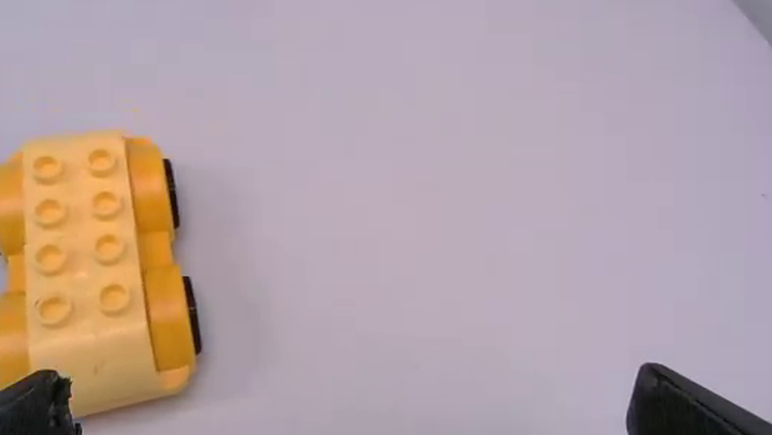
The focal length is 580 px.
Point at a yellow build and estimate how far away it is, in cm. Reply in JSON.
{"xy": [96, 307], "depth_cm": 16.3}
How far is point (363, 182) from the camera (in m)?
0.251
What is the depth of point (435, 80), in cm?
29.1
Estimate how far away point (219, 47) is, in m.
0.273
